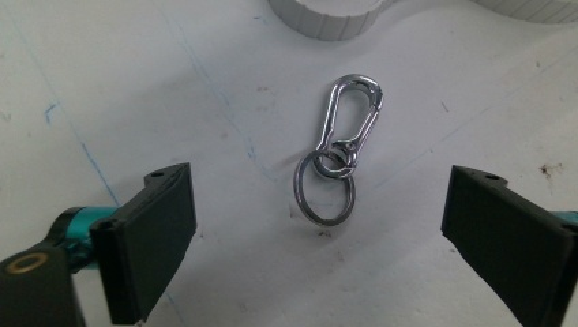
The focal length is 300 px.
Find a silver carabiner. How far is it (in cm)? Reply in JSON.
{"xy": [357, 82], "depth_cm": 13.6}
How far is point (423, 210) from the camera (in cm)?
12.8
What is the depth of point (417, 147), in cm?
13.5
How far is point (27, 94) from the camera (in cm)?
11.3
